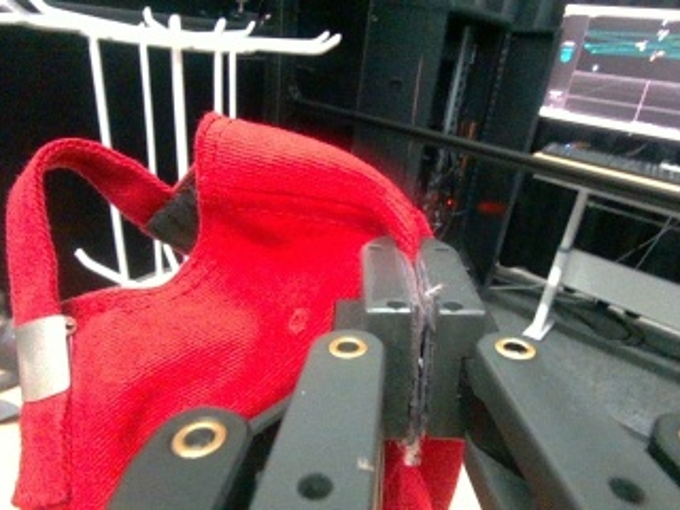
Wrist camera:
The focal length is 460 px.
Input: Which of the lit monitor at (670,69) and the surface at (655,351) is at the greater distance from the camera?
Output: It would be the surface at (655,351).
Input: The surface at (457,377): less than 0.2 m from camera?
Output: yes
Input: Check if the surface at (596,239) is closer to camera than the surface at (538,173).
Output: no
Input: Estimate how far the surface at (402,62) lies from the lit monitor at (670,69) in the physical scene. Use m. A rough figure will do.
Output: That's roughly 0.8 m.
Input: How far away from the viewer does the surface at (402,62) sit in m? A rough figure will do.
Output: Roughly 1.6 m from the viewpoint.
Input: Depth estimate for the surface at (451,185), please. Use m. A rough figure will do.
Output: 2.2 m.
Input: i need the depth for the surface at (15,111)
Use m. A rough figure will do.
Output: 0.8 m.
